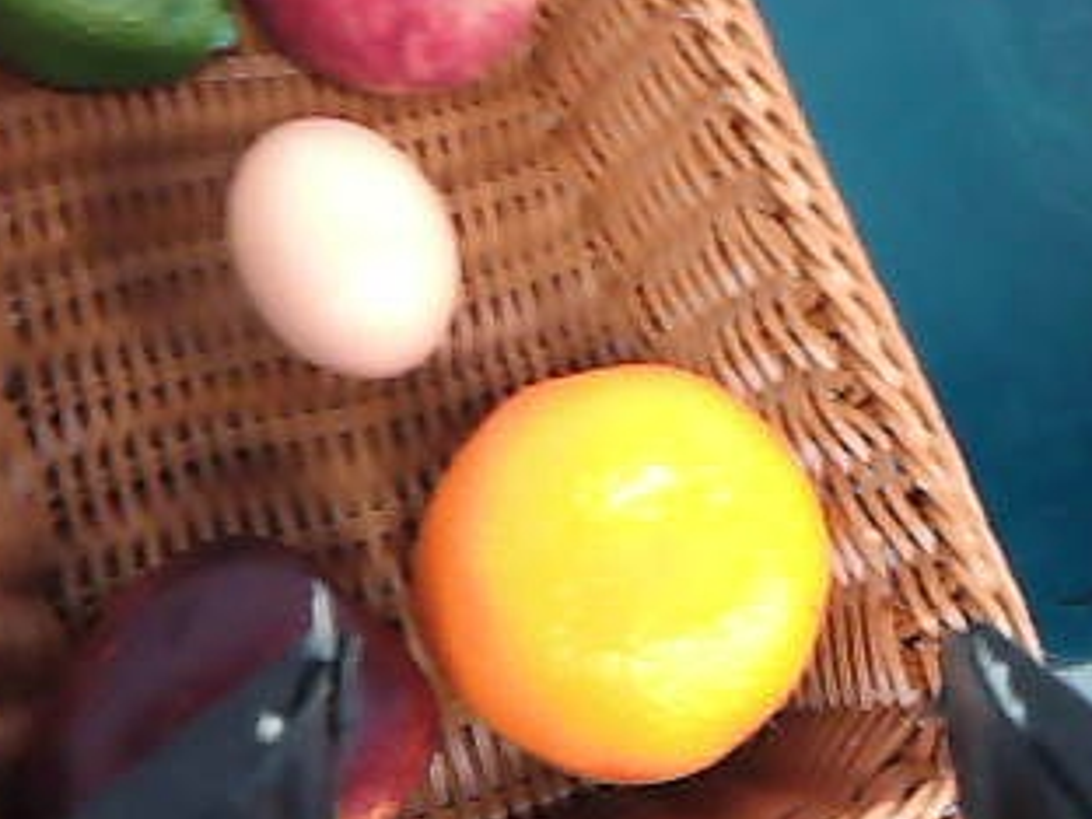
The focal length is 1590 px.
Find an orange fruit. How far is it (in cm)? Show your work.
Pixel: (624, 544)
Edge pixels: (456, 457), (794, 682)
Size in the image = sqrt((794 - 456)^2 + (682 - 457)^2) = 406 px
True size: about 7.4 cm
Distance from the camera = focal length * true size / size in the image = 1590 * 7.4 / 406 = 29.0 cm
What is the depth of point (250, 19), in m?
0.376
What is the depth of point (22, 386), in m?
0.329
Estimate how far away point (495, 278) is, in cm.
36.4
